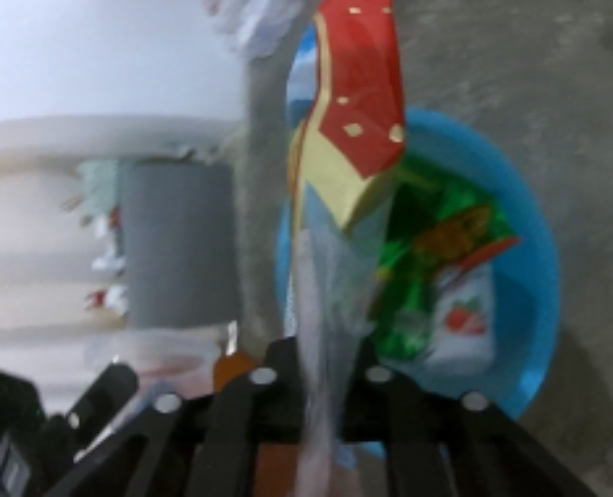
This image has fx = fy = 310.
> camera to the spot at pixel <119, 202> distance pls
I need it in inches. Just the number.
33.6
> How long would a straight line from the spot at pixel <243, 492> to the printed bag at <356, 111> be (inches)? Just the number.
3.4
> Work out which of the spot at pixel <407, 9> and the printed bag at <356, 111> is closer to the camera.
printed bag at <356, 111>
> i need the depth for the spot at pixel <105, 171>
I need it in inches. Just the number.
33.4
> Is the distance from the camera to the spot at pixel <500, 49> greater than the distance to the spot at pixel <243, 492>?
yes
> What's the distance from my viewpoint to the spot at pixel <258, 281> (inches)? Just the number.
36.1
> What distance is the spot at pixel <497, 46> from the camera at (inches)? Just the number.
11.2
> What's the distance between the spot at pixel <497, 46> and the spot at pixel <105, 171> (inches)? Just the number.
42.4
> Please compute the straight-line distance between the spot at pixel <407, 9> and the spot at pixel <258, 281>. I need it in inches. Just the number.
31.4
